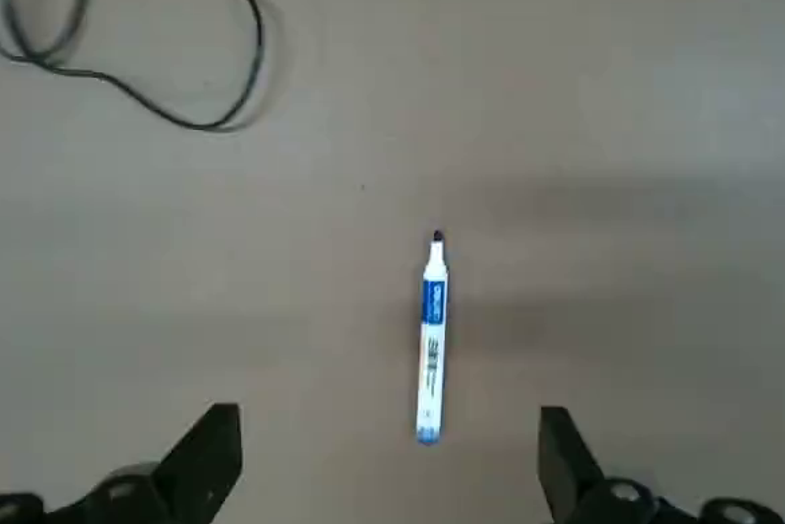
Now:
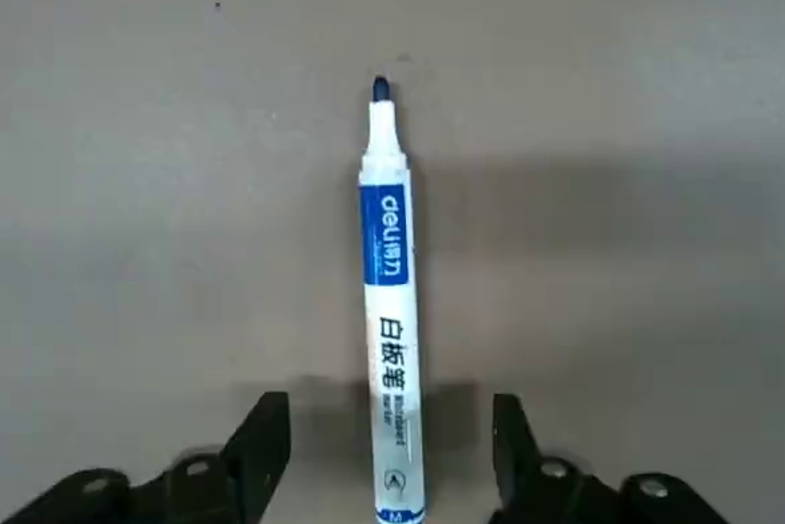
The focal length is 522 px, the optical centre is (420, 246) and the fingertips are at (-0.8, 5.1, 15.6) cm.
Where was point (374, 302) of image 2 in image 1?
[426, 331]
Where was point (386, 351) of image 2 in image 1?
[429, 354]
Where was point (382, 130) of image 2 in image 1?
[436, 255]
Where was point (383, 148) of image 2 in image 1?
[436, 263]
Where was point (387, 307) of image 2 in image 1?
[432, 334]
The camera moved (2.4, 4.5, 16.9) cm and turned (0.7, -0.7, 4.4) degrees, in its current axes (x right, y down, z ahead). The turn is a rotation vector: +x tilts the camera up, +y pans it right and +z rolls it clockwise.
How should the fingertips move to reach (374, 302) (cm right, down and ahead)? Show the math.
In image 1: (426, 331)
Lens distortion: small
With the camera's turn undone = (426, 331) rotated by (-0.7, 0.7, -4.4) degrees = (439, 337)
Parallax in x = 439 - 374 = 65 px
Pixels from centre = 439 - 420 = 19 px
Depth = (focal length * move right - pixels from centre * move ahead) / parallax = (522 * 2.4 - 19 * 16.9) / 65 = (1252.8 - 321.1) / 65 = 931.7 / 65 = 14.3 cm
Right of the camera = (x - centre x) * depth / focal length = (374 - 420) * 14.3 / 522 = -1.3 cm
Down from the camera = (y - centre y) * depth / focal length = (302 - 246) * 14.3 / 522 = 1.5 cm
Offset = (right, down, depth) - fingertips = (-1.3, 1.5, 14.3) - (-0.8, 5.1, 15.6) = (-0.5, -3.6, -1.3) cm
Is that point where the fingertips would close? no
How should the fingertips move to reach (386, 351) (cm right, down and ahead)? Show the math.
In image 1: (429, 354)
Lens distortion: small
With the camera's turn undone = (429, 354) rotated by (-0.7, 0.7, -4.4) degrees = (444, 359)
Parallax in x = 444 - 386 = 58 px
Pixels from centre = 444 - 420 = 24 px
Depth = (focal length * move right - pixels from centre * move ahead) / parallax = (522 * 2.4 - 24 * 16.9) / 58 = (1252.8 - 405.6) / 58 = 847.2 / 58 = 14.6 cm
Right of the camera = (x - centre x) * depth / focal length = (386 - 420) * 14.6 / 522 = -1.0 cm
Down from the camera = (y - centre y) * depth / focal length = (351 - 246) * 14.6 / 522 = 2.9 cm
Offset = (right, down, depth) - fingertips = (-1.0, 2.9, 14.6) - (-0.8, 5.1, 15.6) = (-0.2, -2.2, -1.0) cm
Is that point where the fingertips would close? no
